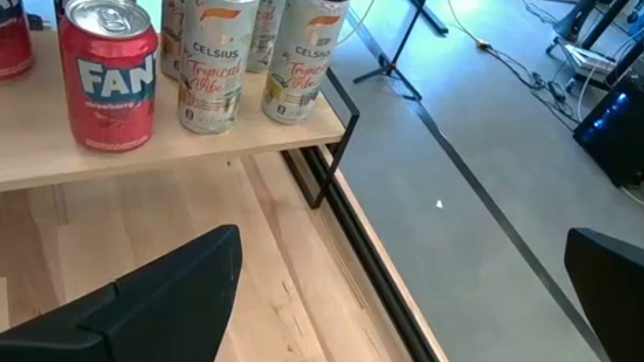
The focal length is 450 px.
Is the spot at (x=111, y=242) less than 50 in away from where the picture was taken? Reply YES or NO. YES.
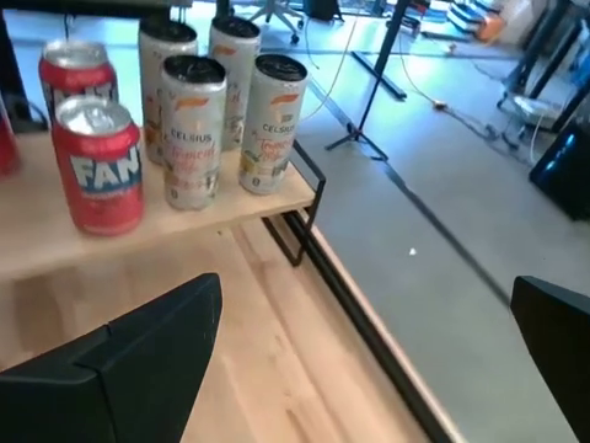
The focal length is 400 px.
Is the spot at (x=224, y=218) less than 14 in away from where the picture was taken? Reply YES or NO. NO.
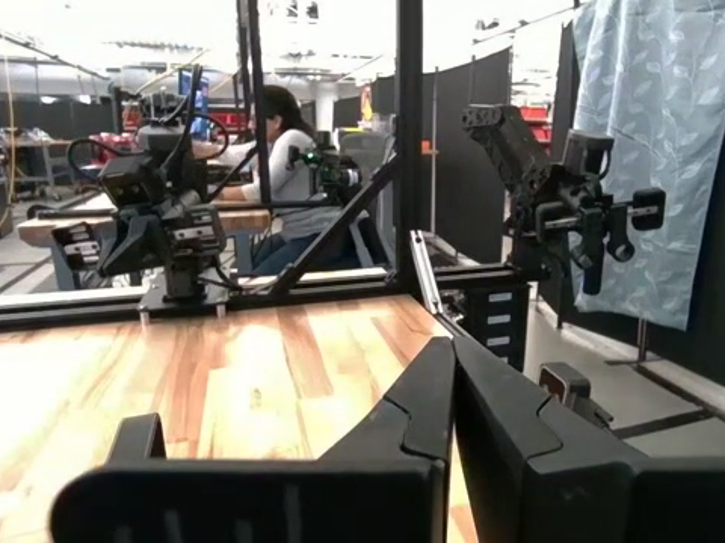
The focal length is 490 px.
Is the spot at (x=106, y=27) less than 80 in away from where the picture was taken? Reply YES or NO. NO.
